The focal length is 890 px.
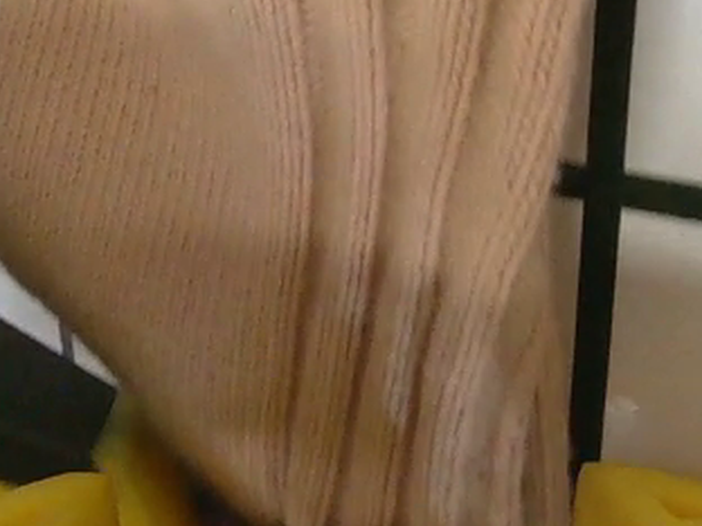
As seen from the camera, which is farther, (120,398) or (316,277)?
(120,398)

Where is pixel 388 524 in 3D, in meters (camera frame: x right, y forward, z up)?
(0.004, 0.101, -0.029)

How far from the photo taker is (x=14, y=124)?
0.344 feet

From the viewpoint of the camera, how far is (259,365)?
0.10 m

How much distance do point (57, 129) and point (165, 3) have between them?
0.069 ft

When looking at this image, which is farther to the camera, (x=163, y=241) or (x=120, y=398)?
(x=120, y=398)

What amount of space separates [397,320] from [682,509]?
0.03m

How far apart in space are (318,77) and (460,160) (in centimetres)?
1.6

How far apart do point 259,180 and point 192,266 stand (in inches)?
0.58

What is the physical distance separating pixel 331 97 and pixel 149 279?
3.4 cm

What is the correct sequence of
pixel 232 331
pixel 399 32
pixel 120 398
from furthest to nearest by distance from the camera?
pixel 120 398
pixel 232 331
pixel 399 32

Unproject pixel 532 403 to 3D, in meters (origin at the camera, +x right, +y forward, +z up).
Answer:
(0.018, 0.092, -0.014)

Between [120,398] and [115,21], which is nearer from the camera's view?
[115,21]

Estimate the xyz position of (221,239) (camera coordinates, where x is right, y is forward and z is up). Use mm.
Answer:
(-15, 100, 3)

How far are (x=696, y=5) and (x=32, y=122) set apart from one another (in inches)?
2.90

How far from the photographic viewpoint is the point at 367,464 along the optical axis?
100 mm

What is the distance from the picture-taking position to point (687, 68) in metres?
0.08

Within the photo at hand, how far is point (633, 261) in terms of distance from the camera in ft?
0.29

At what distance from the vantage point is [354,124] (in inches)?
3.42

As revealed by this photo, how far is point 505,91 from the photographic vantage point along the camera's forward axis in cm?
8.1

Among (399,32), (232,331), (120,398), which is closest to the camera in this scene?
(399,32)

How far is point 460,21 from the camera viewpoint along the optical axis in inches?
3.12

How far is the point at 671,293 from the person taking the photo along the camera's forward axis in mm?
89
